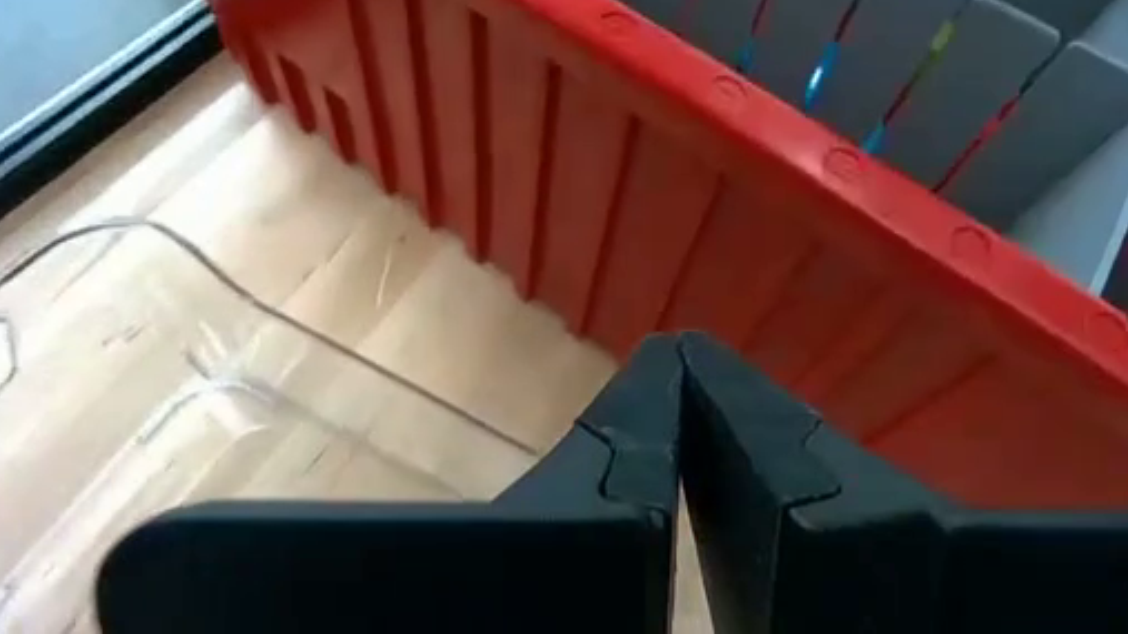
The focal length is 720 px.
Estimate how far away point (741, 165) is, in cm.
17.3
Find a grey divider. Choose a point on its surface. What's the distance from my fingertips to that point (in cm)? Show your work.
Where the fingertips would meet: at (682, 366), depth ~ 11.0 cm
Grey divider: at (1002, 43), depth ~ 23.0 cm
Forward = object depth - fingertip depth = 23.0 - 11.0 = 12.0 cm
Right of the fingertips ~ 11.4 cm
Down from the fingertips ~ -8.3 cm
Straight-line distance = sqrt(forward**2 + right**2 + down**2) = sqrt(12.0**2 + 11.4**2 + (-8.3)**2) = 18.5 cm
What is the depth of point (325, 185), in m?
0.37
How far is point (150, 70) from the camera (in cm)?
38.3
